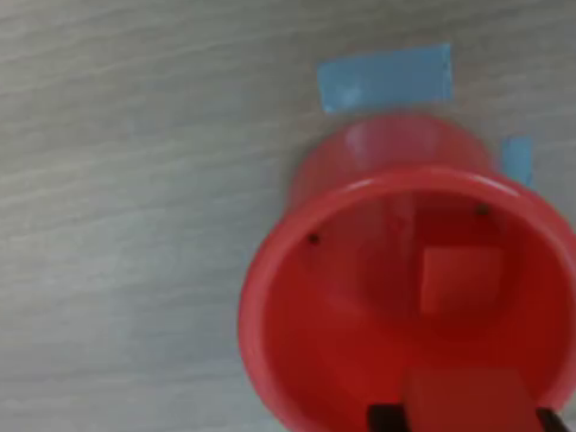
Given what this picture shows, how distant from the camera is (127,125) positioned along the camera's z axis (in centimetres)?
25.1

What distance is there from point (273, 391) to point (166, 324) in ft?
0.294

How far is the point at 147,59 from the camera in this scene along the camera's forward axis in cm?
24.0

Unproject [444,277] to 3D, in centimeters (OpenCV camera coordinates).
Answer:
(5.3, 2.1, 24.4)

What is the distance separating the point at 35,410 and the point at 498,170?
0.209 m

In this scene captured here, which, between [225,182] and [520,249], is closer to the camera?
[520,249]

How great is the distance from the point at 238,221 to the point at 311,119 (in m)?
0.047

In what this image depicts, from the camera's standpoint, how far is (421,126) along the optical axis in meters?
0.225

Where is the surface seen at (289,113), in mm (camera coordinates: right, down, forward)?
(0, -35, 245)

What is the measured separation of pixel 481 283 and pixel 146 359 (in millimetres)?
135

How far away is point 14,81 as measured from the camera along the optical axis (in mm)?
246

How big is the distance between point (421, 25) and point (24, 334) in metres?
0.190

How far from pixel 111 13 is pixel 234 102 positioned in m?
0.048

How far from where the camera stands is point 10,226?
27.0 cm

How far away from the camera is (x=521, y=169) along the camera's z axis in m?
0.249

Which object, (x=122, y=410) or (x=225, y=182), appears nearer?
(x=225, y=182)

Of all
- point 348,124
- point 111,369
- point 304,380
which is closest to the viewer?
point 304,380

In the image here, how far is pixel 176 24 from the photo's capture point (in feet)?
0.769

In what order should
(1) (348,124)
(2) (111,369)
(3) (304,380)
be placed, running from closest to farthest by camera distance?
1. (3) (304,380)
2. (1) (348,124)
3. (2) (111,369)

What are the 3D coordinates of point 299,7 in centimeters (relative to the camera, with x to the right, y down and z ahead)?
(0.4, -6.6, 23.0)

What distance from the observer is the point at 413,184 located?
0.180 metres

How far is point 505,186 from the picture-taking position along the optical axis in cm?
17.6

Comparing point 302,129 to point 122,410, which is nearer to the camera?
point 302,129
